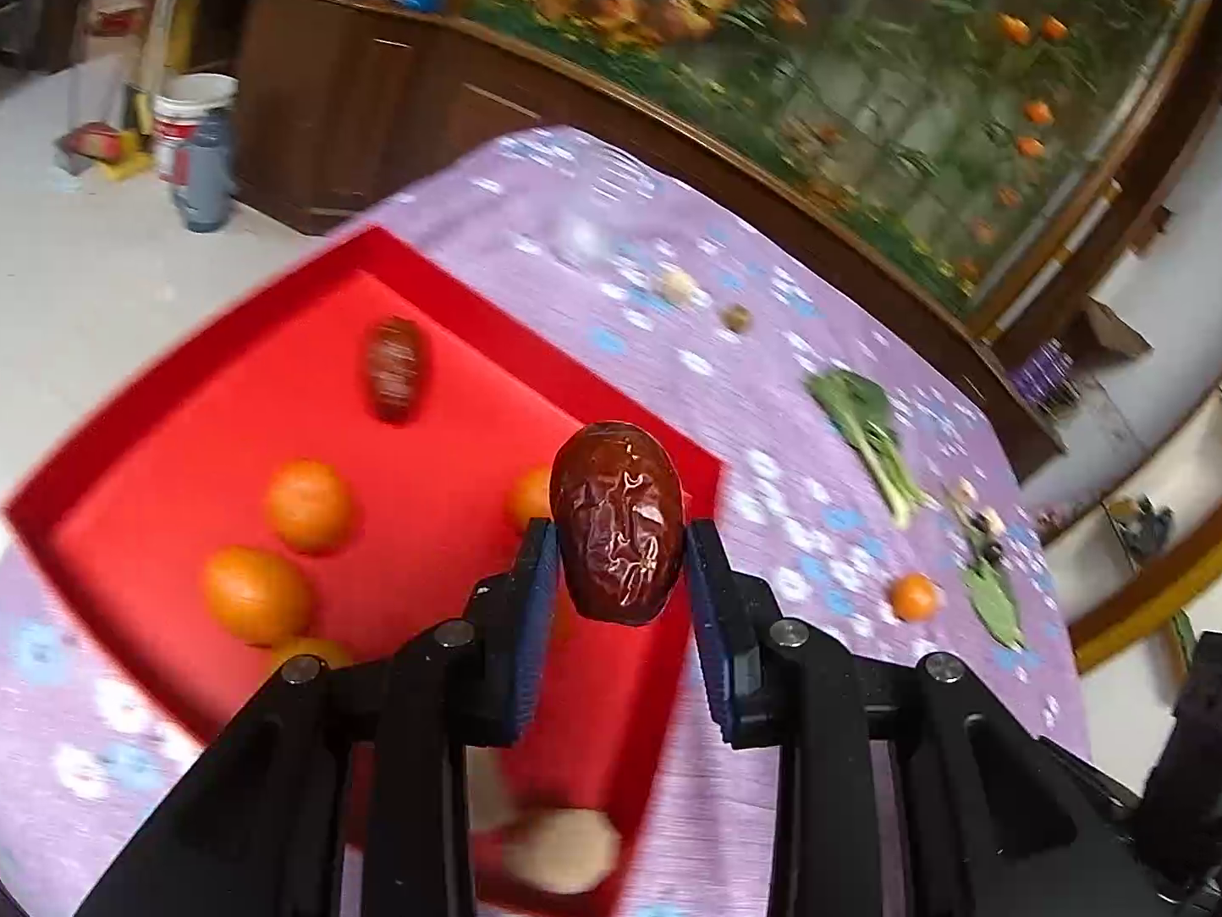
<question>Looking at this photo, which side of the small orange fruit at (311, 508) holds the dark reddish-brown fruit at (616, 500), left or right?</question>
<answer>right</answer>
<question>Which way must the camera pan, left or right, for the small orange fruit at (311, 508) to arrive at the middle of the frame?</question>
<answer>left</answer>
